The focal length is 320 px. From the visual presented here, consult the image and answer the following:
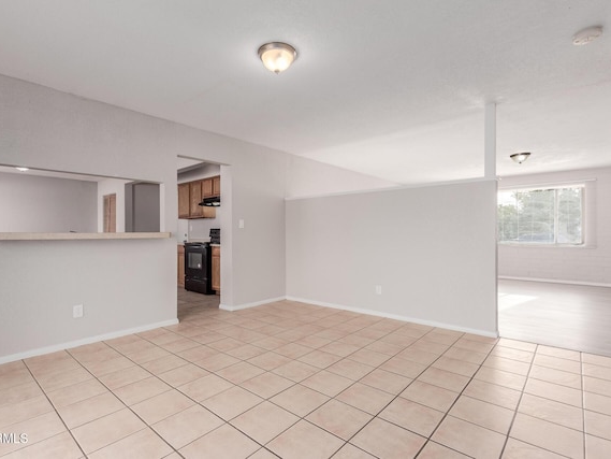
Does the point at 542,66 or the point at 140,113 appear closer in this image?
the point at 542,66

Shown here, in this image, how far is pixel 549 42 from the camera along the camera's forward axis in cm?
244

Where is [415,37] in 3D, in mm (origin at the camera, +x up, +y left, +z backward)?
(1403, -796, -2356)

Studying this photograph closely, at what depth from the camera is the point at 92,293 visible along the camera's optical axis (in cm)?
327

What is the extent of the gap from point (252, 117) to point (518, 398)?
371 cm

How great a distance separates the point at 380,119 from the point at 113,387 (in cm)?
395

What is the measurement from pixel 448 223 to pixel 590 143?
11.1ft

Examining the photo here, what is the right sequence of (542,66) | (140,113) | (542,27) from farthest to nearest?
(140,113) → (542,66) → (542,27)

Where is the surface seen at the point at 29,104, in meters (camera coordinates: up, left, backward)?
(1.16, 2.58, -2.90)

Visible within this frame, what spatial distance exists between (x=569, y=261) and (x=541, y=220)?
108cm

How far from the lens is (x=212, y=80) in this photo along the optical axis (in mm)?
2959

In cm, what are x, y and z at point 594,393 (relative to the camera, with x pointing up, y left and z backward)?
(-115, -202, -231)

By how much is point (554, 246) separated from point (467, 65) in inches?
259

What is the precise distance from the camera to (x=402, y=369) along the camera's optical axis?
8.77ft

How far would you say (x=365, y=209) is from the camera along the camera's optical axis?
4558 mm

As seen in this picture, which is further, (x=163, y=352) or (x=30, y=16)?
(x=163, y=352)

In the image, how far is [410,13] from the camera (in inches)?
82.3

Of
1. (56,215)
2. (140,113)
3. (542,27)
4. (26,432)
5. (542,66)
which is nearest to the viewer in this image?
(26,432)

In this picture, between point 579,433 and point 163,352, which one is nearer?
point 579,433

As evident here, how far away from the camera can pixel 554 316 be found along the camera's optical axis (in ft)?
14.4

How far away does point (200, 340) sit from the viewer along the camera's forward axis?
335cm

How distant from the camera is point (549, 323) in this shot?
4070 mm

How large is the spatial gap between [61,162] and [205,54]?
6.09 ft
